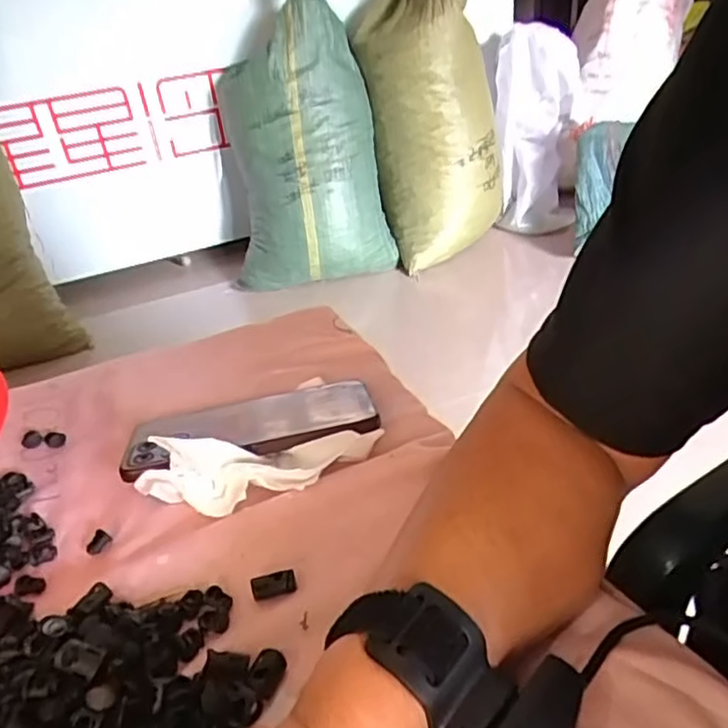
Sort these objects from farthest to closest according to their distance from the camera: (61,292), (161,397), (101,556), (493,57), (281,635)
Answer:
(493,57) > (61,292) > (161,397) > (101,556) > (281,635)

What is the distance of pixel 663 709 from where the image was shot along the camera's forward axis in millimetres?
266

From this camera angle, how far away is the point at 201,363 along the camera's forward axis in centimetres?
51.6

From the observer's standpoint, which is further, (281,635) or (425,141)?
(425,141)

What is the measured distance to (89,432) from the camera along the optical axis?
18.25 inches

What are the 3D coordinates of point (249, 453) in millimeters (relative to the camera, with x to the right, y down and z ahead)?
(-70, 54, 393)

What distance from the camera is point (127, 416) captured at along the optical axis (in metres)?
0.476

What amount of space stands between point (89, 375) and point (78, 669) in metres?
0.298

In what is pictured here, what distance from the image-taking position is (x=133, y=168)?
6.011 feet

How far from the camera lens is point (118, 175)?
1.848 metres

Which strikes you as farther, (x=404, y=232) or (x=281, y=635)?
(x=404, y=232)

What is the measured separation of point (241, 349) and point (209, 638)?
0.257 m

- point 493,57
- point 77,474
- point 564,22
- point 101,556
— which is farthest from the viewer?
point 564,22

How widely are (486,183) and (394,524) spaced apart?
156.2cm

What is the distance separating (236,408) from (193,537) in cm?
10.9

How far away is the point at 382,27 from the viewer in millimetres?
1649

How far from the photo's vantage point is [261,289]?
1.789 metres

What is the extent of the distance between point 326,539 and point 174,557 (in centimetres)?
8.2

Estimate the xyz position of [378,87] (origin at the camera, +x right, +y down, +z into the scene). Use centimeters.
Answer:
(3.5, -68.5, 161.0)

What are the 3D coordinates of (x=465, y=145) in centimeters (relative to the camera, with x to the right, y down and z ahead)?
(26.7, -57.1, 170.2)

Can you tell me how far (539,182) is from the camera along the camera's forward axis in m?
1.900

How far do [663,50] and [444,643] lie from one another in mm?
2177

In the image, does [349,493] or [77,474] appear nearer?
[349,493]
